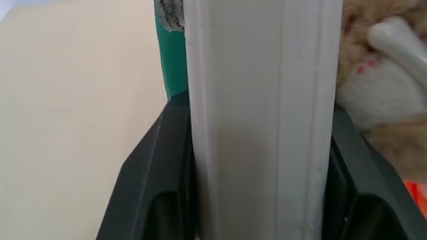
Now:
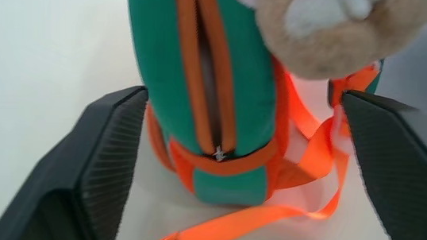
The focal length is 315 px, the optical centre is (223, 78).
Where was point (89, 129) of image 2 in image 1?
on the gripper
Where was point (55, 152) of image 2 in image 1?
on the gripper
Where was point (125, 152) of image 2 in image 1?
on the gripper
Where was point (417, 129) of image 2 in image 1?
on the gripper
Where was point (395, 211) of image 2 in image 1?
on the gripper
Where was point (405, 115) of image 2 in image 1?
on the gripper
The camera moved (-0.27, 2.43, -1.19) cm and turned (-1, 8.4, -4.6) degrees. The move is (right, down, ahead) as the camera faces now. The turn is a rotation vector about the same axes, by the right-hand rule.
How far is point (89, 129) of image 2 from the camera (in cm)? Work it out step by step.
Same point in image 1: it moves with the camera, so can't triangulate
Depth by eye ≈ 6.8 cm
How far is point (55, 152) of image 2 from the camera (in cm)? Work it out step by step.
Same point in image 1: it moves with the camera, so can't triangulate
Depth by eye ≈ 6.2 cm
